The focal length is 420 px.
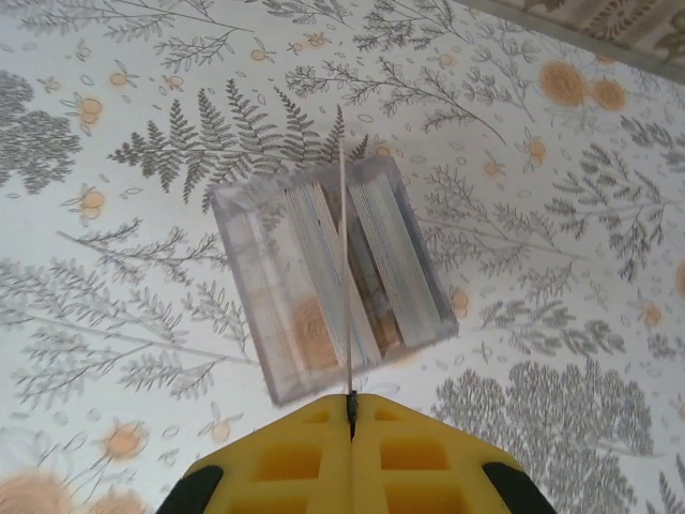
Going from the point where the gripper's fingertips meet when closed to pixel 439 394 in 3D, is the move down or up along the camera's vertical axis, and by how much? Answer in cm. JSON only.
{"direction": "down", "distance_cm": 4.8}

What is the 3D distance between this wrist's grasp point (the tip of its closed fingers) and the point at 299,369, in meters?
0.15

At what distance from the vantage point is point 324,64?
0.29 metres

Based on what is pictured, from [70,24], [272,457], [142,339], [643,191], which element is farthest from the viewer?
[643,191]

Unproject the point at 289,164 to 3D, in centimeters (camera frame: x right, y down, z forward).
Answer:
(-3.6, -5.9, 26.6)

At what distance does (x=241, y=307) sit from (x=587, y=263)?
23.7 cm

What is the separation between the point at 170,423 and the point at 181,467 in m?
0.02

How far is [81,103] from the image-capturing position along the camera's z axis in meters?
0.25

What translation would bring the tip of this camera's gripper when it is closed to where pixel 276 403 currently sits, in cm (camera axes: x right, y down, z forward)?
(-4.0, 4.6, 14.0)

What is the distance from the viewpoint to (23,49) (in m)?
0.25

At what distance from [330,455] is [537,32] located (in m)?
0.37

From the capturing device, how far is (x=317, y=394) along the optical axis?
0.24 meters

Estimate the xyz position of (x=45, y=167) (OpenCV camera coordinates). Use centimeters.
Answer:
(-17.3, -5.1, 23.8)

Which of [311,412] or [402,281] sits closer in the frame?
[311,412]

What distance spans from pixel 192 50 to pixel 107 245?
13.8 centimetres

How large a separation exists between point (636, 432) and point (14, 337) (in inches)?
14.75

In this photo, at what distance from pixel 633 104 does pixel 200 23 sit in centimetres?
33.6

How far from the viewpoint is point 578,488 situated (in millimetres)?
255

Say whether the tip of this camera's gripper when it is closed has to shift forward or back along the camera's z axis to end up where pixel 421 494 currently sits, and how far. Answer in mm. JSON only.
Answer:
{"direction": "back", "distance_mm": 36}

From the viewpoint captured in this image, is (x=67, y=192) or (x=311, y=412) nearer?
(x=311, y=412)

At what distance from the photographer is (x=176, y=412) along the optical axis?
0.22m

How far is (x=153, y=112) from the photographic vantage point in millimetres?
257

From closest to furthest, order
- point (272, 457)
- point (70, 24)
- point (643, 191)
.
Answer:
point (272, 457) < point (70, 24) < point (643, 191)

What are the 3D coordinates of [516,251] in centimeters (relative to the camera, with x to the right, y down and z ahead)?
(11.6, -0.4, 28.3)

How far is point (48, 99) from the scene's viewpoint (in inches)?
9.72

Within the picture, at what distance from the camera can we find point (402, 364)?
252mm

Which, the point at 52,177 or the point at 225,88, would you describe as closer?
the point at 52,177
